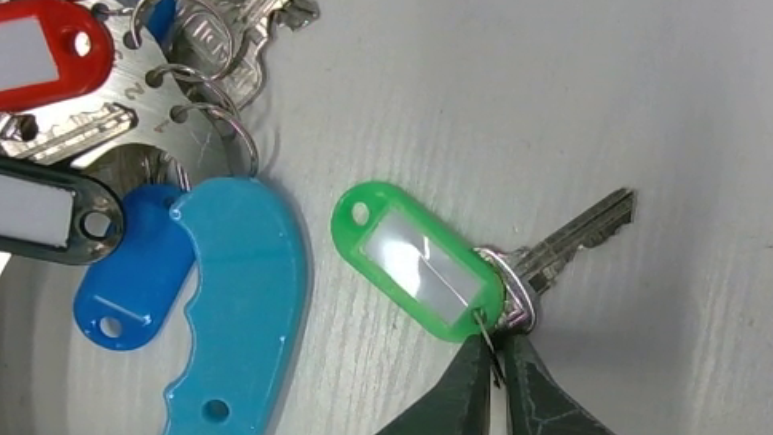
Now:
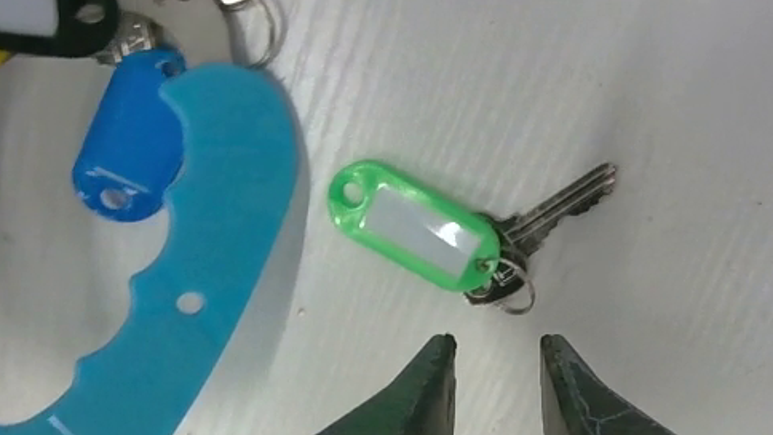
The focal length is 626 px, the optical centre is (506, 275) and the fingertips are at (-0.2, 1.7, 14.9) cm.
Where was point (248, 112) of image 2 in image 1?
[251, 218]
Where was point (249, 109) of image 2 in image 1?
[252, 215]
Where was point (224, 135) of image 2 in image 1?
[230, 243]
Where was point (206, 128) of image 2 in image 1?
[213, 239]
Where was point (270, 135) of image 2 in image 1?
[275, 236]
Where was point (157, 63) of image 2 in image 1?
[160, 198]
